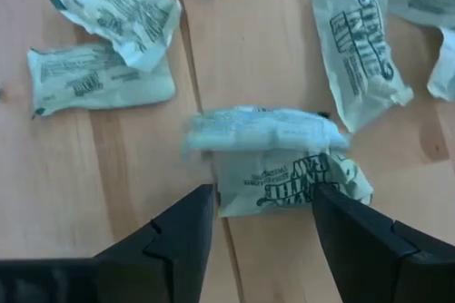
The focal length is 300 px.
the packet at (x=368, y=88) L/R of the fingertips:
Right.
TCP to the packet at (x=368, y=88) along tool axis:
0.8 cm.
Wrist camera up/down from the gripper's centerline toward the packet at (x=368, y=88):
Up.
